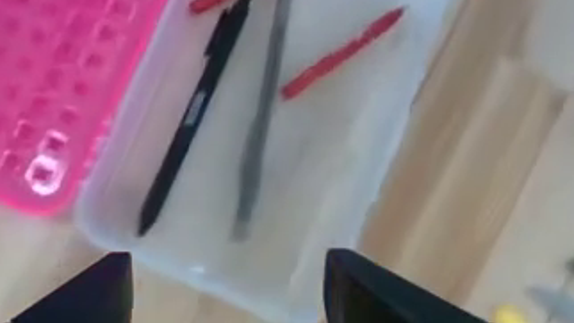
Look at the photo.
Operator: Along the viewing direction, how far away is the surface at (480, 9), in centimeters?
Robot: 36.8 cm
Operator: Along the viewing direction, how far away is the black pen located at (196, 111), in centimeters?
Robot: 30.6 cm
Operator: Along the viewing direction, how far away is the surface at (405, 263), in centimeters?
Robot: 33.2 cm
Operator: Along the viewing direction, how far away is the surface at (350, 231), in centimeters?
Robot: 32.7 cm
